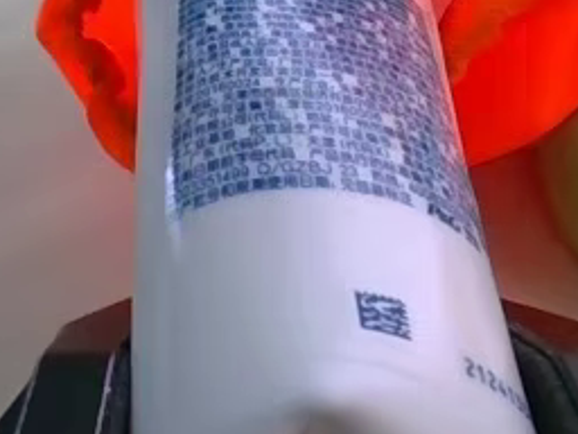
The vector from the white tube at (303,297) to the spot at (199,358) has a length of 9 mm.
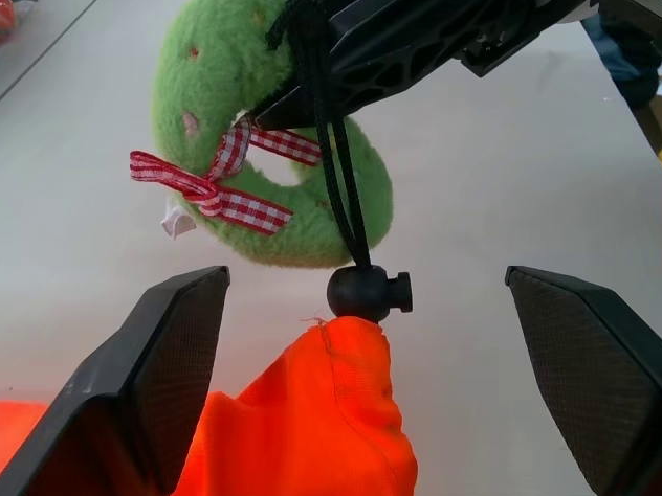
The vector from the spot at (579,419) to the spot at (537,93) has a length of 267 mm.
